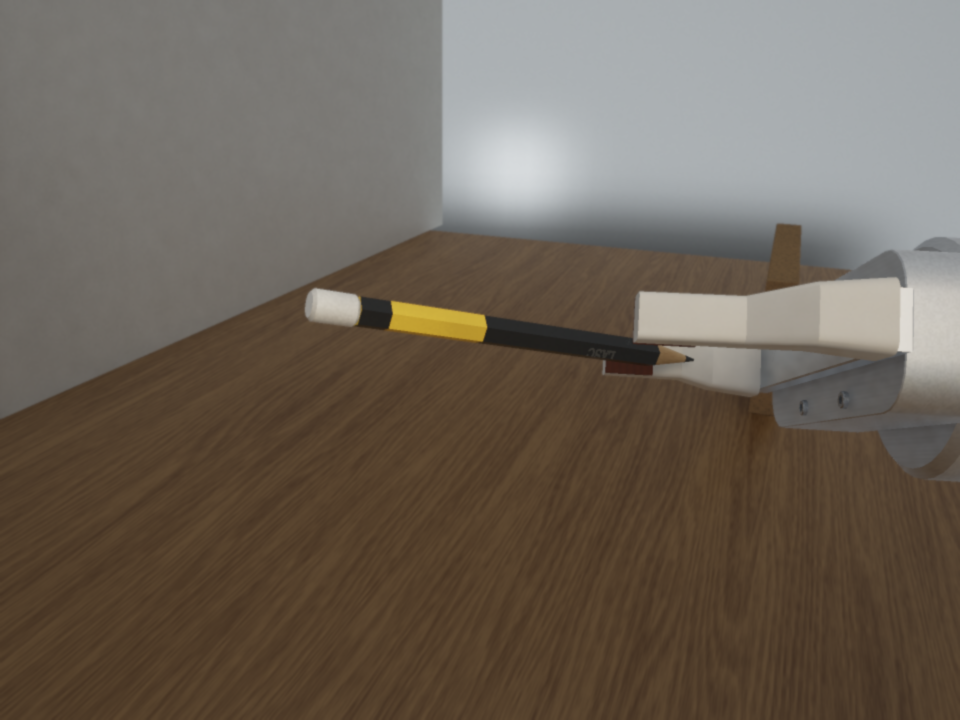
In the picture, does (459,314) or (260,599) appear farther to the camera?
(260,599)

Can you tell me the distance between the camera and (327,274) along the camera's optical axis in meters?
4.037

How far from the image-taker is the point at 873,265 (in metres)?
0.227

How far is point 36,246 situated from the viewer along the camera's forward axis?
254.5 cm

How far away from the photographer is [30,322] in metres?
2.566

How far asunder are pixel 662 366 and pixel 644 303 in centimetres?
8.5

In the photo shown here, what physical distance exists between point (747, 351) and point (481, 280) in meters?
3.702

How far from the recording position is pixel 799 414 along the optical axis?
0.280 m

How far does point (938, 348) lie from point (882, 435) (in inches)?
3.16

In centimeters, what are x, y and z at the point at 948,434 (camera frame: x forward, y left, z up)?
(23.5, -12.7, -2.0)

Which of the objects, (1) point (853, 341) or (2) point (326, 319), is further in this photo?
(2) point (326, 319)

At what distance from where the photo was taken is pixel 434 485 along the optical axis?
2.194 m

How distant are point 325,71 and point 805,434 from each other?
253.0 cm

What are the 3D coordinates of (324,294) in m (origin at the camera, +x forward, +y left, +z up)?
(0.234, 0.042, 0.018)

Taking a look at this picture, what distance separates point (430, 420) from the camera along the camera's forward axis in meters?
2.558

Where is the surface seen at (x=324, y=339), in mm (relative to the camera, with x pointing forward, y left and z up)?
(3207, 578, 76)

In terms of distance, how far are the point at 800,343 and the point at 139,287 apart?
9.920 ft

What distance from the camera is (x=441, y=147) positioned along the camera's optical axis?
4948 millimetres

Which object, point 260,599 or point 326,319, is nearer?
point 326,319

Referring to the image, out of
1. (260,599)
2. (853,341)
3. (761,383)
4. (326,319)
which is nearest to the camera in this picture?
(853,341)

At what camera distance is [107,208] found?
2.769m

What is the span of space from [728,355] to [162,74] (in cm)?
299.3

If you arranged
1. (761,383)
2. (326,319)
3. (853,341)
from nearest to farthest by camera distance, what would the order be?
1. (853,341)
2. (326,319)
3. (761,383)
